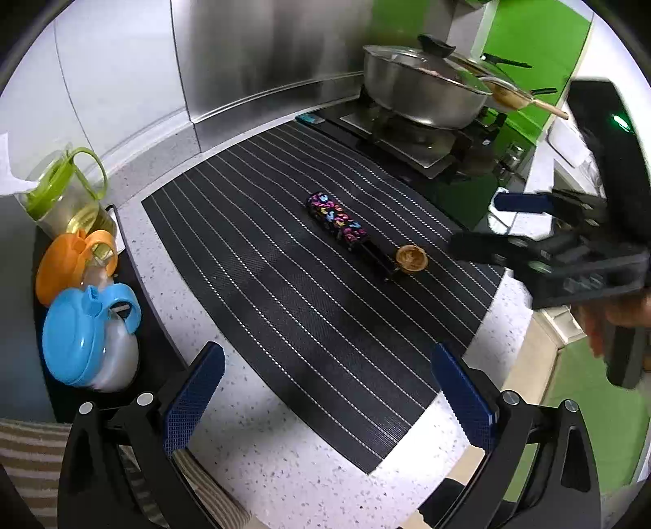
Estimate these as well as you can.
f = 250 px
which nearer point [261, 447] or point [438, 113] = point [261, 447]
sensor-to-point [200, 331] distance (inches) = 8.5
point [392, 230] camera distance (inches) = 11.4
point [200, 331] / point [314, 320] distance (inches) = 4.4
